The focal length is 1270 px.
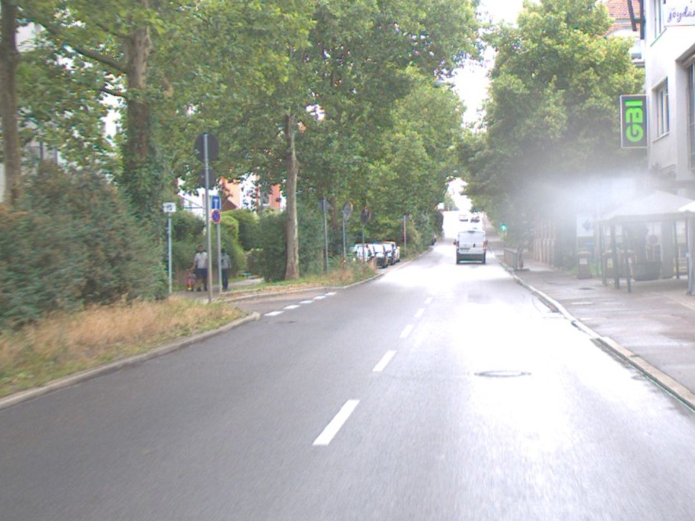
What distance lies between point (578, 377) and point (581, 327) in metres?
8.76

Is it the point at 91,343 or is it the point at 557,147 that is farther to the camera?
the point at 557,147

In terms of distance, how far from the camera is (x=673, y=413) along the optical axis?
11137 mm

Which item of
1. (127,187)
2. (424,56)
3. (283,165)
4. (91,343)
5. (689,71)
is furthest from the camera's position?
(424,56)

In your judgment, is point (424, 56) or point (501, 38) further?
point (501, 38)

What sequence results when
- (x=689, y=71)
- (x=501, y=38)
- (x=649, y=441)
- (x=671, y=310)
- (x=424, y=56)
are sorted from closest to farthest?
(x=649, y=441) → (x=671, y=310) → (x=689, y=71) → (x=424, y=56) → (x=501, y=38)

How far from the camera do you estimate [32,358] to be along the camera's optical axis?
14827mm

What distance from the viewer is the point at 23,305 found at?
1531 centimetres

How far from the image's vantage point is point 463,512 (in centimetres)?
721

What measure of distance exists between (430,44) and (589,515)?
4906 cm

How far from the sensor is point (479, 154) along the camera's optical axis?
63.6m

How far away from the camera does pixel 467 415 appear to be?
11.1 metres

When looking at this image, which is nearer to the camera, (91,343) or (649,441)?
(649,441)

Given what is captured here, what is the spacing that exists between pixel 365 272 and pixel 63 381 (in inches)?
1703

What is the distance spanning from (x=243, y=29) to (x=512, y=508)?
1004 inches

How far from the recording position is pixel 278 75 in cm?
3367

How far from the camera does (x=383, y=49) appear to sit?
178ft

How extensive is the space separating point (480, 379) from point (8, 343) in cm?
519

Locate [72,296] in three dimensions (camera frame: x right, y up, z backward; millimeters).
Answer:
(-3619, -456, -17478)

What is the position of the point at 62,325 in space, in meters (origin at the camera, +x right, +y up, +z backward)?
(-3.59, -0.78, -16.76)

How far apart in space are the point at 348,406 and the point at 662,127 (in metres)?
33.8

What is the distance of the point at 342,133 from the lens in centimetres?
5549

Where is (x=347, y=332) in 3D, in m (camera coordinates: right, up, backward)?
(0.01, -1.19, -22.48)
